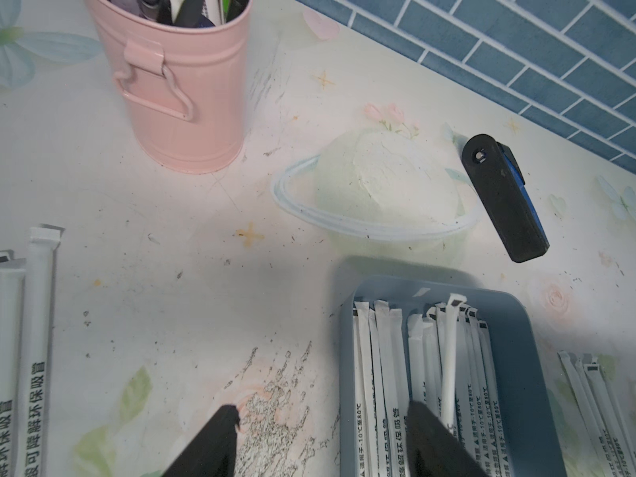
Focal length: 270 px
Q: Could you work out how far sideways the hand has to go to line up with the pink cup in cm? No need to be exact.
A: 8 cm left
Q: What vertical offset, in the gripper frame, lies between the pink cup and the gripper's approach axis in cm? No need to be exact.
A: 11 cm up
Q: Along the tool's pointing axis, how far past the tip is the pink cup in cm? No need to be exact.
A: 12 cm
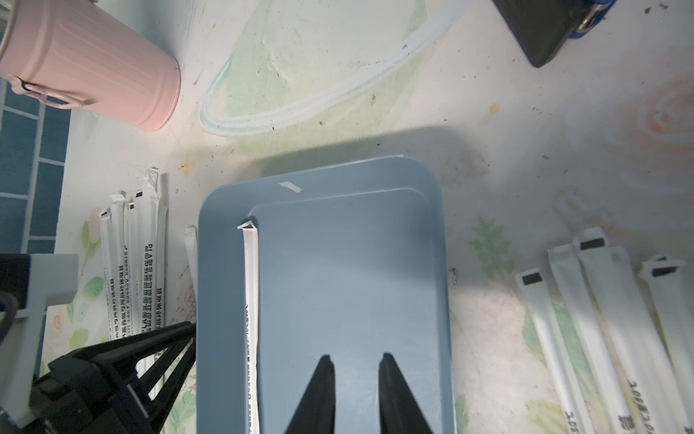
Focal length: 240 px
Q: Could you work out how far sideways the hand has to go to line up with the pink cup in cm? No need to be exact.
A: 24 cm left
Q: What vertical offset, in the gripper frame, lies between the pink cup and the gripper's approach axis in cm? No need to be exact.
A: 11 cm up
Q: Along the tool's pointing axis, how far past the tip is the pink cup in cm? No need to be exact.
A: 18 cm
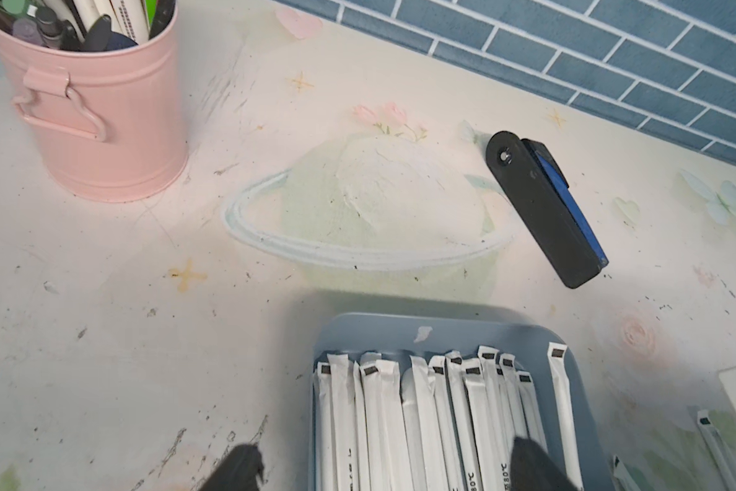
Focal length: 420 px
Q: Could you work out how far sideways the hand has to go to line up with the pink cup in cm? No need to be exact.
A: 15 cm left
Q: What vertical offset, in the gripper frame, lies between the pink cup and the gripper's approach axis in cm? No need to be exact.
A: 3 cm up
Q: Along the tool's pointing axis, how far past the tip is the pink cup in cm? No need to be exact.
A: 16 cm
